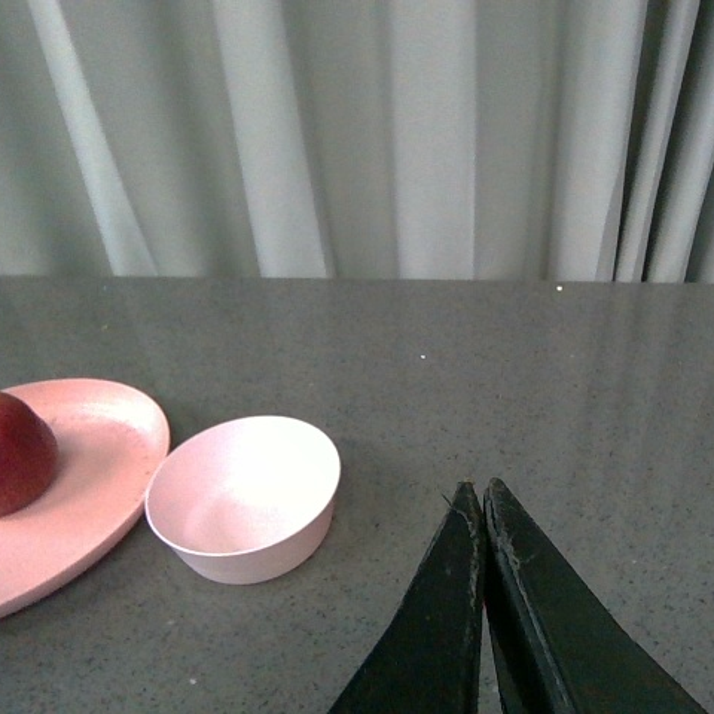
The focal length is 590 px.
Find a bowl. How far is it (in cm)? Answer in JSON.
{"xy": [240, 499], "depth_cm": 41.0}
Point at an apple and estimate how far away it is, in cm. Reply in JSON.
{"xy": [8, 449], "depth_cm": 38.4}
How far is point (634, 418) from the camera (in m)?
0.492
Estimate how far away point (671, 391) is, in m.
0.523
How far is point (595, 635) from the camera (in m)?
0.066
